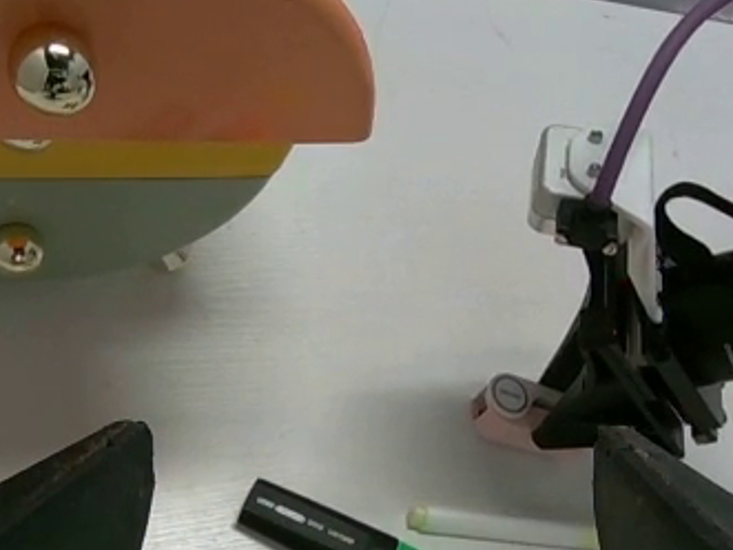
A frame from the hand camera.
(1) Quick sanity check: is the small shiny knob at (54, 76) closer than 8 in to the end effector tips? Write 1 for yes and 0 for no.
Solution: 1
